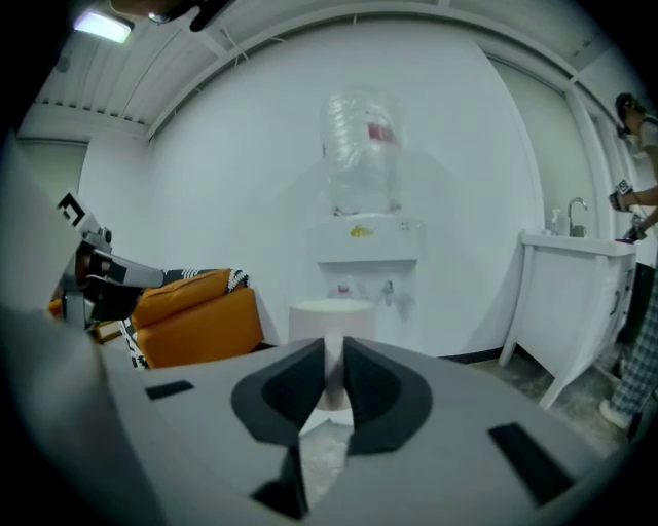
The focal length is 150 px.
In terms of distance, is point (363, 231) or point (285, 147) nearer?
point (363, 231)

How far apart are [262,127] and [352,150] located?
2.741 feet

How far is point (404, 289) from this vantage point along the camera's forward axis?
14.04 inches

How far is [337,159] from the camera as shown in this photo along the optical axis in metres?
0.400

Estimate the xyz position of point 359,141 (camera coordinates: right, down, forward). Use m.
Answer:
(0.075, -0.330, 0.359)

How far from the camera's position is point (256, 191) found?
2.721 feet

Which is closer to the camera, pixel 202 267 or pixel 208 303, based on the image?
pixel 208 303

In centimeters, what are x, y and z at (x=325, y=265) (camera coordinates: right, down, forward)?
(-1.7, 1.0, 39.9)

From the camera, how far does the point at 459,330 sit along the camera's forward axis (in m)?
0.657

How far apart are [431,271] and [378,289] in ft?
1.482

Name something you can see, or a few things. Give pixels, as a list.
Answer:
- cup (331, 314)

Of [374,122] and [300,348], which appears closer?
[300,348]

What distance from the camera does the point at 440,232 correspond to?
628mm

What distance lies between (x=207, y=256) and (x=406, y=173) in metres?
1.436

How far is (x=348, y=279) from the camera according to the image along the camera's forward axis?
396 millimetres

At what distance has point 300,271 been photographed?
2.721 ft

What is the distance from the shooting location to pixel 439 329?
2.252 feet

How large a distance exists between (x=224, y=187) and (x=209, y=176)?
9.64 inches
